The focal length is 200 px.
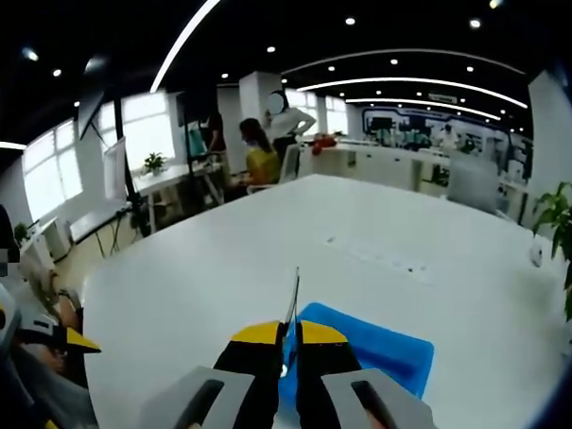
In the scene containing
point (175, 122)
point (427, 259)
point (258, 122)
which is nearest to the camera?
point (427, 259)

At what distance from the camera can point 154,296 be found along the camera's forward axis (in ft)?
1.007

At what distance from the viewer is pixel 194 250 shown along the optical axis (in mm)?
457

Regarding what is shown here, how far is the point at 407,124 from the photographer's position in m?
4.213

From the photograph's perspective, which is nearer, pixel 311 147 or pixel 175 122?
pixel 311 147

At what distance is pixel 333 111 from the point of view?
16.908 ft

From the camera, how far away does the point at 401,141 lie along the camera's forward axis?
4.328 meters

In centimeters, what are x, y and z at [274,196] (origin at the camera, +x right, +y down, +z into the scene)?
(-4.6, -7.4, 80.0)

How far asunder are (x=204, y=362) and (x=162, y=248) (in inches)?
15.00

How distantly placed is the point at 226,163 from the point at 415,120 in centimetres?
481.2

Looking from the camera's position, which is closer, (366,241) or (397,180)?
(366,241)

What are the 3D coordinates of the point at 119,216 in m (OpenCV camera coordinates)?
(-0.567, -0.001, 0.507)

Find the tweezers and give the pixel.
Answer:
[291,304]

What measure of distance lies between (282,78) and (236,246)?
477.0cm

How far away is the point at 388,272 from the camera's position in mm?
329

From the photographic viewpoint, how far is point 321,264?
37.7 cm

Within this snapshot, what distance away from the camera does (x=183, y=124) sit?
1.502 m

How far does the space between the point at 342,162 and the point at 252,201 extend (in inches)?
113.65
